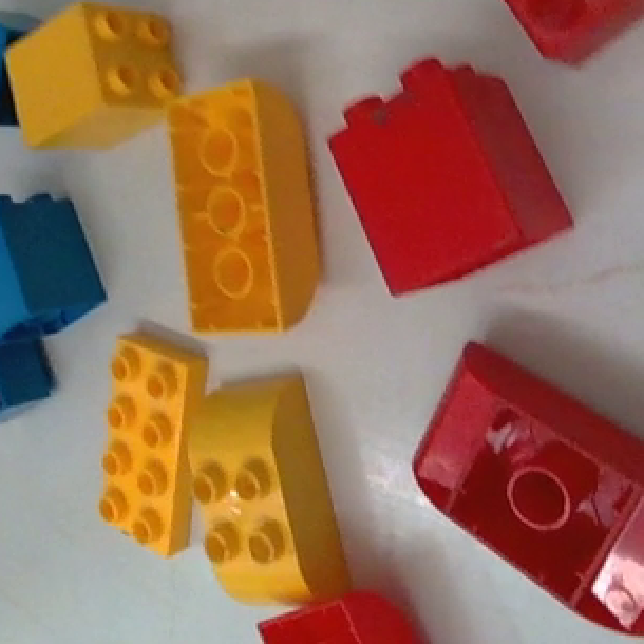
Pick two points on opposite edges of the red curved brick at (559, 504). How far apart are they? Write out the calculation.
True size ≈ 3.6 cm
Edge pixels: (520, 569), (610, 421)
Size in pixels = √((610 - 520)² + (569 - 421)²) = 173 px
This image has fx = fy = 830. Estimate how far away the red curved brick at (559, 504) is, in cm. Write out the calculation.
Depth = focal length · true size / size in pixels = 830 · 3.6 / 173 = 17.3 cm
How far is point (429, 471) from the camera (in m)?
0.18
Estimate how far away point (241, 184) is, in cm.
21.4
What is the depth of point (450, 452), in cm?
18.2
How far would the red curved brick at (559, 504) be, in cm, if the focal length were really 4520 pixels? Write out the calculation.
Depth = focal length · true size / size in pixels = 4520 · 3.6 / 173 = 94.1 cm
